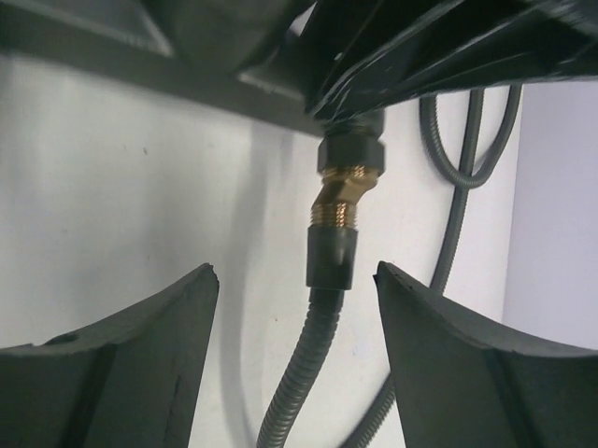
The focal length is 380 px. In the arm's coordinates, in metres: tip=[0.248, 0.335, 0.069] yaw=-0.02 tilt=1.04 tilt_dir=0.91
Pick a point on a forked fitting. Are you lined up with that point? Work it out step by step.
Forked fitting: at (351, 151)
Going straight down, the gripper lands at: (197, 246)
Gap right in the image ≈ 0.023 m
Gap up in the image ≈ 0.046 m
Image right, in the arm's axes = (cos(yaw), sin(yaw)) = (cos(-0.02), sin(-0.02)) = (1.000, -0.020)
Image up, in the arm's axes = (-sin(yaw), cos(yaw)) = (0.020, 1.000)
Move = gap right * image right + gap up * image up = 0.023 * (1.000, -0.020) + 0.046 * (0.020, 1.000) = (0.024, 0.046) m
Target = tip + move = (0.248, 0.335) + (0.024, 0.046) = (0.272, 0.381) m
Distance to move = sqrt(0.024^2 + 0.046^2) = 0.052 m
Lined up (within 0.02 m)? 0.052 >= 0.02, so no
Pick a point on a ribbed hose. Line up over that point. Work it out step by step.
Ribbed hose: at (320, 324)
Going straight down, the gripper lands at: (197, 246)
Gap right in the image ≈ 0.009 m
Gap up in the image ≈ -0.024 m
Image right, in the arm's axes = (cos(yaw), sin(yaw)) = (cos(-0.02), sin(-0.02)) = (1.000, -0.020)
Image up, in the arm's axes = (-sin(yaw), cos(yaw)) = (0.020, 1.000)
Move = gap right * image right + gap up * image up = 0.009 * (1.000, -0.020) + (-0.024) * (0.020, 1.000) = (0.009, -0.024) m
Target = tip + move = (0.248, 0.335) + (0.009, -0.024) = (0.257, 0.311) m
Distance to move = sqrt(0.009^2 + (-0.024)^2) = 0.026 m
Lined up before moving (within 0.02 m)? 0.026 >= 0.02, so no
